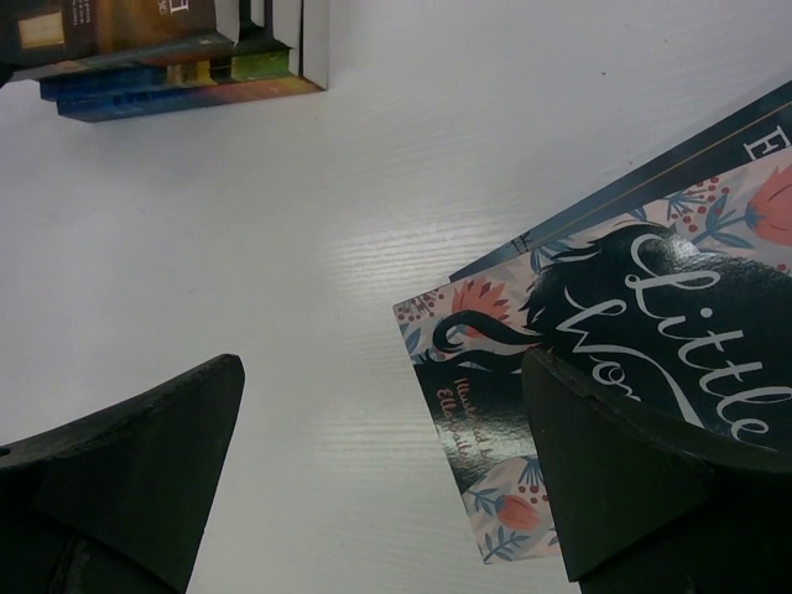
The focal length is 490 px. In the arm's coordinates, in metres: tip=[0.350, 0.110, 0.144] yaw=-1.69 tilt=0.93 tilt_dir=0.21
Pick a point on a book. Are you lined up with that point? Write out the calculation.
Book: at (663, 300)
Going straight down, the gripper lands at: (459, 340)
Error right in the image ≈ 0.082 m
Error up in the image ≈ 0.018 m
Image right, in the arm's axes = (cos(yaw), sin(yaw)) = (cos(-1.69), sin(-1.69)) = (-0.119, -0.993)
Image up, in the arm's axes = (-sin(yaw), cos(yaw)) = (0.993, -0.119)
Move = error right × image right + error up × image up = 0.082 × (-0.119, -0.993) + 0.018 × (0.993, -0.119) = (0.008, -0.084) m
Goal = tip + move = (0.350, 0.110) + (0.008, -0.084) = (0.358, 0.026) m
Distance to move = √(0.008² + (-0.084)²) = 0.084 m
Lined up (within 0.02 m)? 0.084 ≥ 0.02, so no
